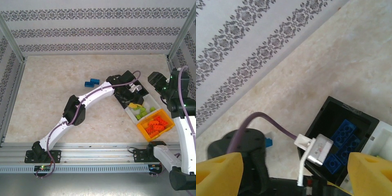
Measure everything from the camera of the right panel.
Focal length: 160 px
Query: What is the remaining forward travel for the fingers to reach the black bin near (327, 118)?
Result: 26.1cm
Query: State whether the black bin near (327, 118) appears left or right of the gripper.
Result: right
